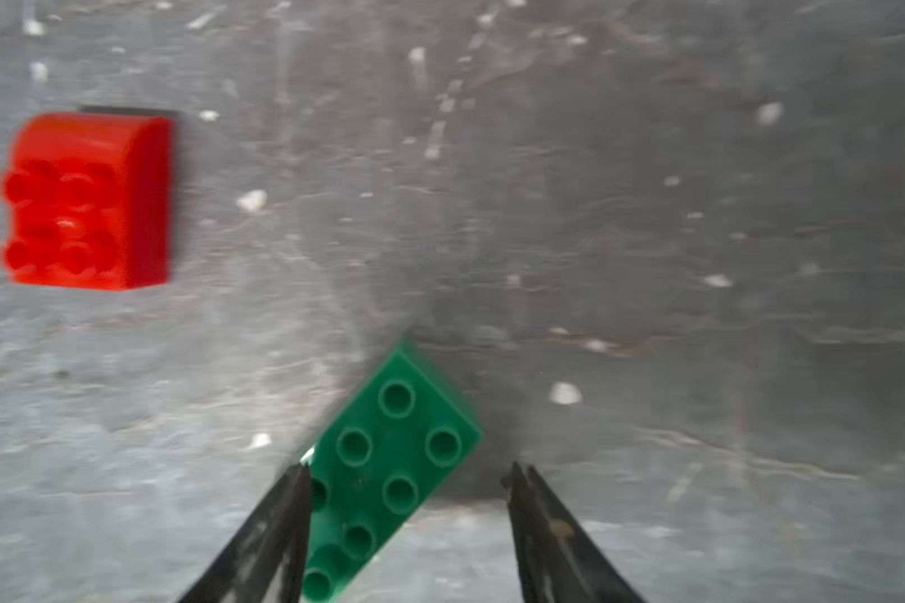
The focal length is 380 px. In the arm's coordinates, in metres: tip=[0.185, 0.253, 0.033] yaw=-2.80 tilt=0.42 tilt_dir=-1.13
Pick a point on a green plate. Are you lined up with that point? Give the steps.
Green plate: pixel (391, 454)
Spot straight below the gripper: (418, 479)
Gap right in the picture: about -0.007 m
Gap up in the picture: about 0.006 m
Picture right, in the arm's axes = (cos(yaw), sin(yaw)) = (cos(-2.80), sin(-2.80)) = (-0.942, -0.335)
Picture up, in the arm's axes = (-sin(yaw), cos(yaw)) = (0.335, -0.942)
Move = gap right * picture right + gap up * picture up = -0.007 * (-0.942, -0.335) + 0.006 * (0.335, -0.942) = (0.009, -0.003) m
Goal = tip + move = (0.185, 0.253) + (0.009, -0.003) = (0.194, 0.250) m
Distance to move = sqrt(0.009^2 + (-0.003)^2) = 0.009 m
Lined up (within 0.02 m)? 0.009 < 0.02, so yes
